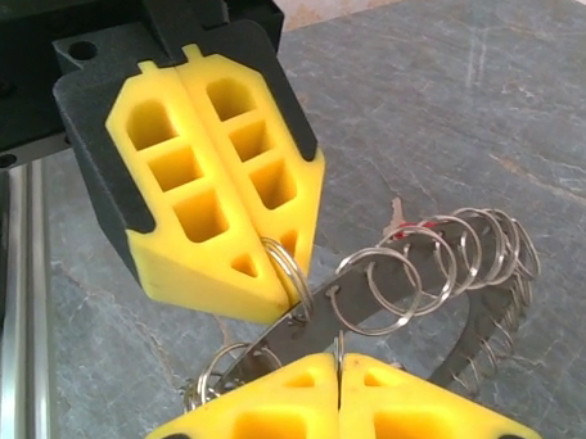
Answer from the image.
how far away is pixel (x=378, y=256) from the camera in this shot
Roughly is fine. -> approximately 126 mm
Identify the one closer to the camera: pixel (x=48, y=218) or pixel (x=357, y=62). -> pixel (x=48, y=218)
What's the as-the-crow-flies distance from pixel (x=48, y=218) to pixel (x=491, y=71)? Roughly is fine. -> approximately 482 mm
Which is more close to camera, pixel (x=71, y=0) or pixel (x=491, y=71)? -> pixel (x=71, y=0)
